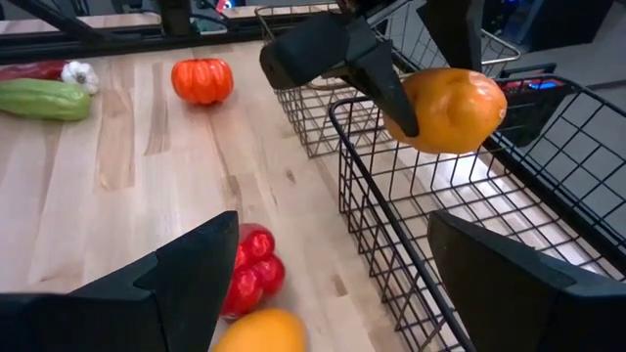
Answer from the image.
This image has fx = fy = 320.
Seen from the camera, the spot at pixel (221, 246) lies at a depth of nine centimetres.
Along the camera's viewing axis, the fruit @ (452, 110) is twenty centimetres out.
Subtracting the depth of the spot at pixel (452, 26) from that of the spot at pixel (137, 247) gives eight centimetres.
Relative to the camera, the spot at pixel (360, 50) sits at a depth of eighteen centimetres.
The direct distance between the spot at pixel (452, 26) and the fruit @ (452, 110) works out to six centimetres.
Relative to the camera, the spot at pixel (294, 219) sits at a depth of thirty-four centimetres.
